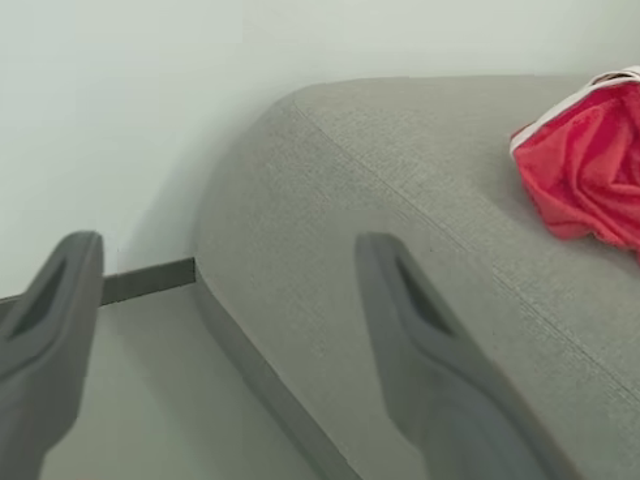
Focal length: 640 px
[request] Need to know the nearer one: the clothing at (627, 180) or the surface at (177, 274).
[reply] The clothing at (627, 180).
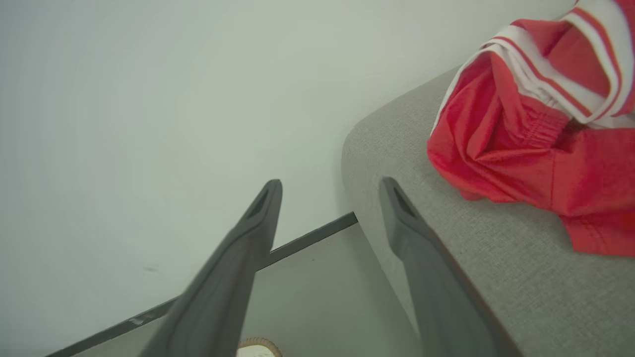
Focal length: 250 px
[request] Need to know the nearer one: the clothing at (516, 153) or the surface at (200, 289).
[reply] The surface at (200, 289).
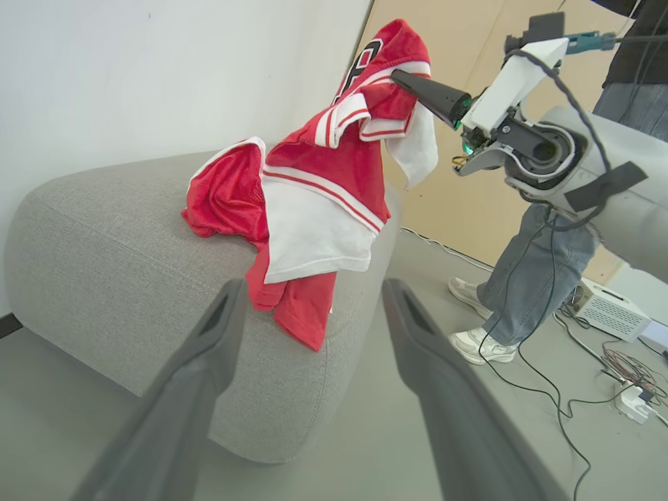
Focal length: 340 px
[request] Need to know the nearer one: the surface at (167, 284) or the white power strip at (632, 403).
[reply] The surface at (167, 284).
